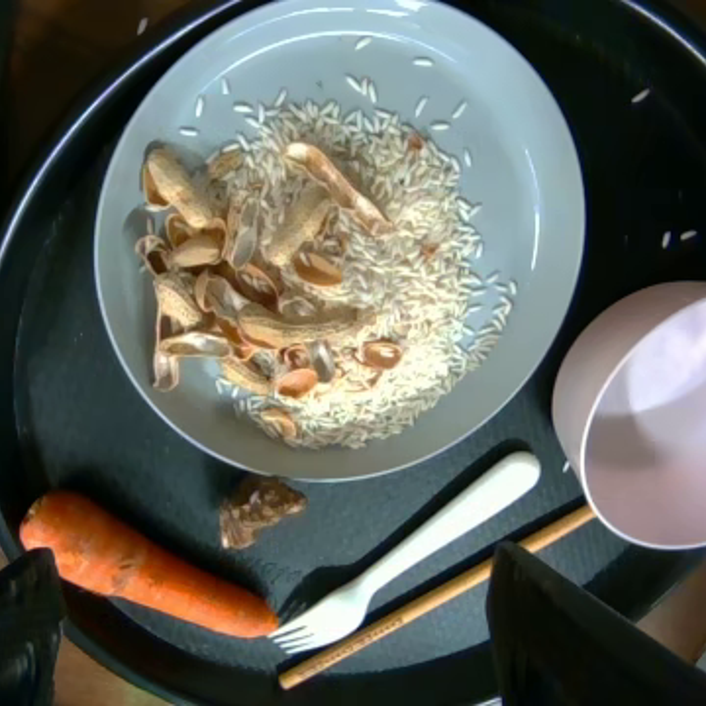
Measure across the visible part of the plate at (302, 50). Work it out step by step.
Actual size ≈ 18.4 cm
Edges: (97, 240), (581, 240)
Size in the image = 581 - 97 = 484 px
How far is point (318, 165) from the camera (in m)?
0.228
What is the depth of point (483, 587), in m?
0.334
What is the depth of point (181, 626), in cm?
31.7
